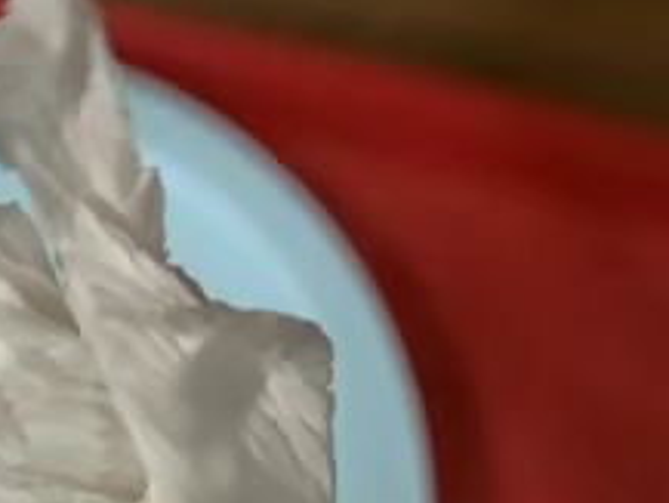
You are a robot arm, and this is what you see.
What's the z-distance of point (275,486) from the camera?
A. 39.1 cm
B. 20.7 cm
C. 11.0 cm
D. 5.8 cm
C.
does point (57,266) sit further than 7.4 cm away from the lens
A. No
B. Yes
B.
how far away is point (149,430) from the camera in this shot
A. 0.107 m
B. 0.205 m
A.
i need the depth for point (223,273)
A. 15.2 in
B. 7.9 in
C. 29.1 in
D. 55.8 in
B.
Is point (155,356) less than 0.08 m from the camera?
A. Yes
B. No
B.
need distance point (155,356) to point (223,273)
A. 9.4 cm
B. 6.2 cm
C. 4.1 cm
A.
